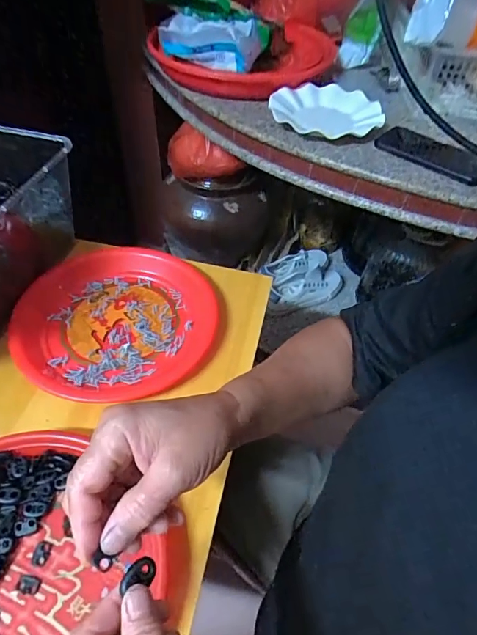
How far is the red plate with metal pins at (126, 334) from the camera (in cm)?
49.8
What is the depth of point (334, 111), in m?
0.686
